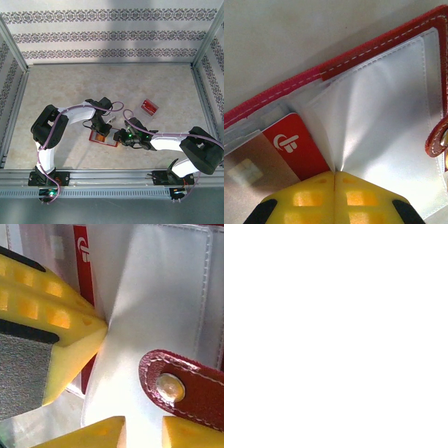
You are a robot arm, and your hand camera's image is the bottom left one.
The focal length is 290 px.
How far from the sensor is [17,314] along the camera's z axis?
98 mm

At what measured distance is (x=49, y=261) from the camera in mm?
153

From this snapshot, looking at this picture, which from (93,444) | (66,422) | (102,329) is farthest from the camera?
(66,422)

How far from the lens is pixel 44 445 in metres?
0.074

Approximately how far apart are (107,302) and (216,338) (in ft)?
0.175

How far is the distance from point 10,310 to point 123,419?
0.051 metres

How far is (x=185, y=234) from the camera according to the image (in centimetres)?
8.3

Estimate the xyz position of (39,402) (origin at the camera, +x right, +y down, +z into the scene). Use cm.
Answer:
(-2.7, 2.5, 11.5)

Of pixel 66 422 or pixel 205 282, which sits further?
pixel 66 422

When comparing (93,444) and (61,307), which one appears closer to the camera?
(93,444)

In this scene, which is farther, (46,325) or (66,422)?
(66,422)

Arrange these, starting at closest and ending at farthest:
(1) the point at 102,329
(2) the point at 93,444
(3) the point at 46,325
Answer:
1. (2) the point at 93,444
2. (3) the point at 46,325
3. (1) the point at 102,329

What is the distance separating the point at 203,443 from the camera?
0.233ft

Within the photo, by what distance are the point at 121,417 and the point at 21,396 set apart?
4.1 centimetres

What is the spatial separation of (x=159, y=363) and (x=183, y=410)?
16 millimetres

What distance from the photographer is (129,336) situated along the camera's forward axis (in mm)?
118

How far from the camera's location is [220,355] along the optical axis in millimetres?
84

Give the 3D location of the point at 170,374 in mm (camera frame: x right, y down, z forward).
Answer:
(17, 11, 84)

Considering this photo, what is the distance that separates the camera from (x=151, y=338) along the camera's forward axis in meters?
0.108

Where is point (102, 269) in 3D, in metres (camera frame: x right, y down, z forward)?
(-0.004, -0.028, 0.120)

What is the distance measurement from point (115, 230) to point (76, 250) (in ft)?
0.096

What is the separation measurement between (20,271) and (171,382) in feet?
0.249

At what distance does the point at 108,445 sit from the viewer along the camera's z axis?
7.2 centimetres
